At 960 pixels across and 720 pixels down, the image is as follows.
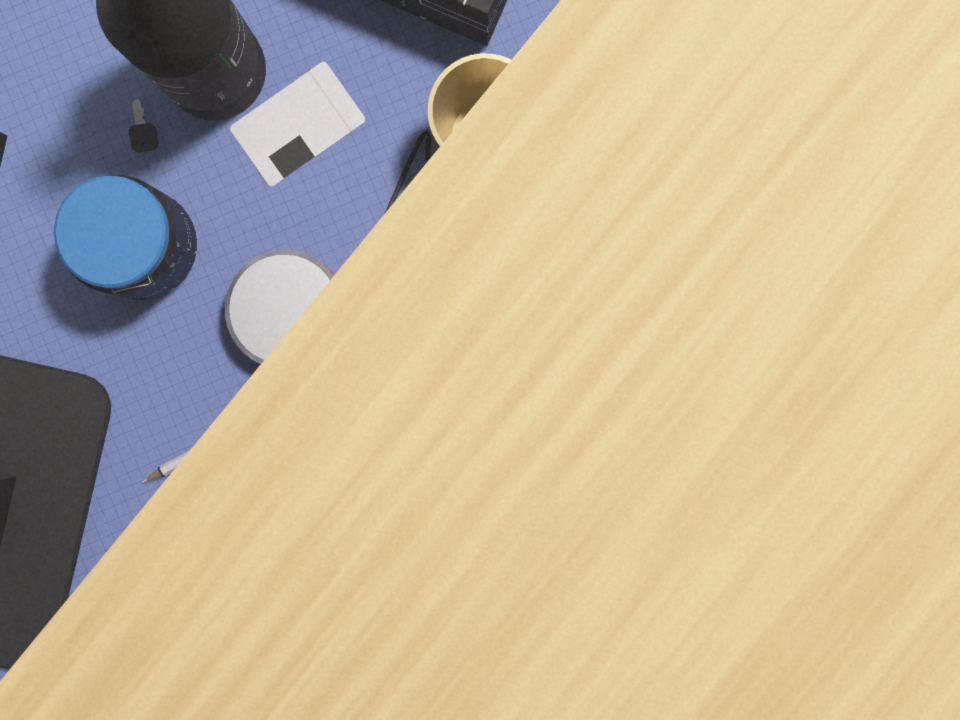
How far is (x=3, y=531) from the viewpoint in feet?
3.457

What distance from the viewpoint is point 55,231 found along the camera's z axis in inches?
38.14

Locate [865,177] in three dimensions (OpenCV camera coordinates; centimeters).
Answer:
(10.2, -4.8, 38.7)

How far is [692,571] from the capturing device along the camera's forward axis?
385 mm

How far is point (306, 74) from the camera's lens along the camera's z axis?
1069mm

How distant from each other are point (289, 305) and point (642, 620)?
0.679 metres

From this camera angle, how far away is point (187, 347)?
1.066 m

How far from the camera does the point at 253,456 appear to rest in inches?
15.19

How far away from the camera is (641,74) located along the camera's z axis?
1.271 feet

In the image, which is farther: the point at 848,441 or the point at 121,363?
the point at 121,363

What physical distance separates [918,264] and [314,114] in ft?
2.422

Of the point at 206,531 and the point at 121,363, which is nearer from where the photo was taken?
the point at 206,531

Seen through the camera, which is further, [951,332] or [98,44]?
[98,44]

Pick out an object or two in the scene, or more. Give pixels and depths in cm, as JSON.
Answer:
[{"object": "card", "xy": [297, 123], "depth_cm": 106.8}, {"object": "jar", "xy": [125, 237], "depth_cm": 96.8}]

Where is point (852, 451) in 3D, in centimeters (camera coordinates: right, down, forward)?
(9.9, 2.4, 38.6)

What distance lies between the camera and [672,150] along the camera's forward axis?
387 millimetres

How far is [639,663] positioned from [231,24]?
2.106 ft

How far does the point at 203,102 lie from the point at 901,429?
28.04 inches
